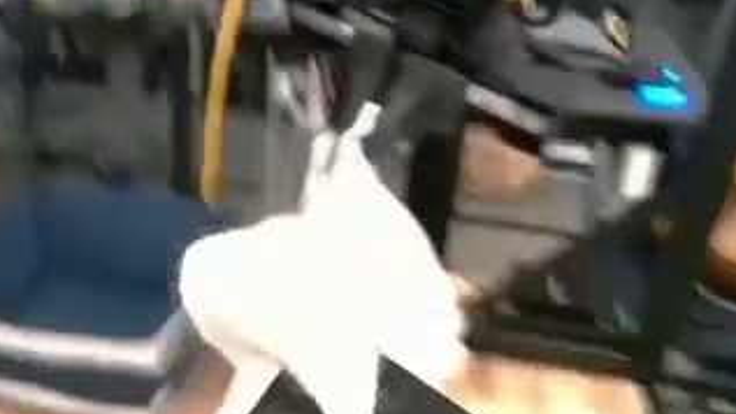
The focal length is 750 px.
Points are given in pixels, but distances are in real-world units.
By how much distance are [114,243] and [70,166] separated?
7.340 feet

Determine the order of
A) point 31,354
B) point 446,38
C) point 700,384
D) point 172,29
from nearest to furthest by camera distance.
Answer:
point 446,38, point 31,354, point 700,384, point 172,29

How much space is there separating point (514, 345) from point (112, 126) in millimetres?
2456

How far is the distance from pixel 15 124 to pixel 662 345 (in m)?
3.07

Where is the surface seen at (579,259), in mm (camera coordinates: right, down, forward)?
(252, 65, 964)

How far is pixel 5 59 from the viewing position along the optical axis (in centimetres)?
318.6

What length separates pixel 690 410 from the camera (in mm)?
872

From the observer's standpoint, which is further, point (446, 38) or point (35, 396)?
point (35, 396)

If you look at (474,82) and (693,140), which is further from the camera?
(693,140)

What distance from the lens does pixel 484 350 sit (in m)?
0.90

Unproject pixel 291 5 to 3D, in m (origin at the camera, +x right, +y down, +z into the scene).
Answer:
(-0.049, -0.124, 0.471)

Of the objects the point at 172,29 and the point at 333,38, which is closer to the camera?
the point at 333,38

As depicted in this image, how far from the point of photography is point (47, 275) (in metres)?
0.90

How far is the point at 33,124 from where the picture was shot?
125.57 inches

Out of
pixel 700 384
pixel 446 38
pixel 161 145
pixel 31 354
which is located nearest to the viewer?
pixel 446 38

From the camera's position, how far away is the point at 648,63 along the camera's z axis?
1.24 meters

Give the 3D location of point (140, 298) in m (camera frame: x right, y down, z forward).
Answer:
(-0.282, 0.113, 0.897)

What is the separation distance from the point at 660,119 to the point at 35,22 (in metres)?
1.70

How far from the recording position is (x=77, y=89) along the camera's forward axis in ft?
9.95

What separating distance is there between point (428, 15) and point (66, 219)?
0.61 meters

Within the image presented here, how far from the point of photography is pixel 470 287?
95.0 centimetres

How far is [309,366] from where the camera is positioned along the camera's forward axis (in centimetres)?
9.2

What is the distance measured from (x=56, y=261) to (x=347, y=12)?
61.4 cm
